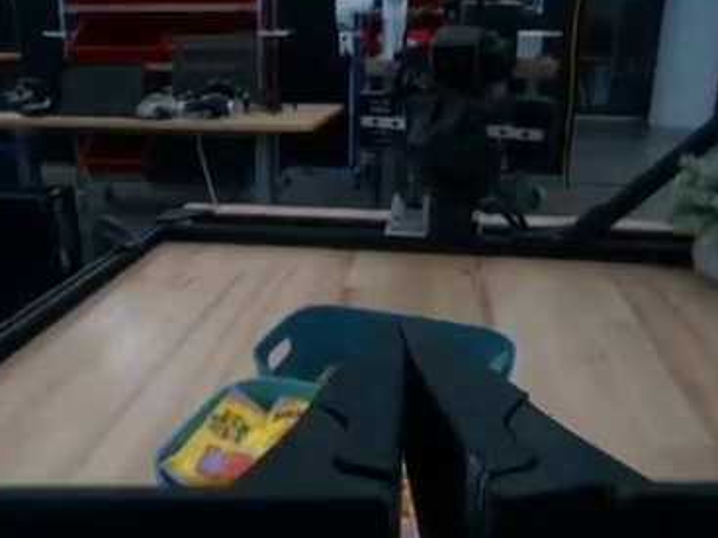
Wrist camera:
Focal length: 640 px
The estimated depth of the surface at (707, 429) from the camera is 43.0 centimetres.
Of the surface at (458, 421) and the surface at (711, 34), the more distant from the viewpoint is the surface at (711, 34).
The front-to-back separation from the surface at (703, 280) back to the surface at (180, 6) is 270.9 centimetres.
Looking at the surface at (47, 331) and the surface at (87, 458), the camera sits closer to the surface at (87, 458).
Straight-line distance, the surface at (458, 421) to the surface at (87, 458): 37.5 centimetres.
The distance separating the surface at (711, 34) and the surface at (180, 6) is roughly 338.2 centimetres.
